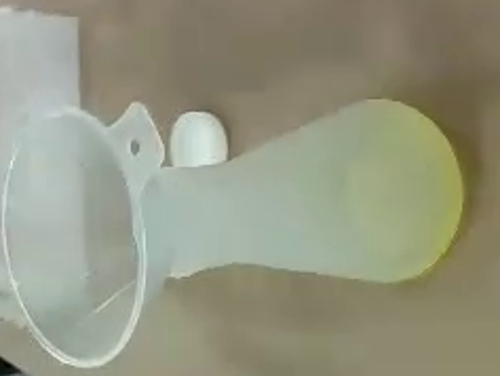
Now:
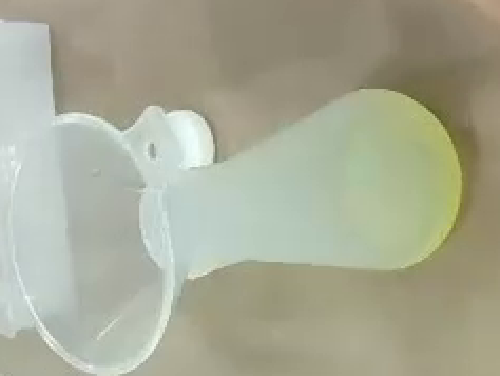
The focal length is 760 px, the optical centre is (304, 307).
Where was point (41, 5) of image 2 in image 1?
out of view
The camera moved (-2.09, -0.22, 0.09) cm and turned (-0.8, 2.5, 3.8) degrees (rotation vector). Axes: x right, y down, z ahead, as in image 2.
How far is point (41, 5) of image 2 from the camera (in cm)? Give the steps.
Match in image 1: out of view, so can't triangulate
Depth by eye ~ 63.1 cm
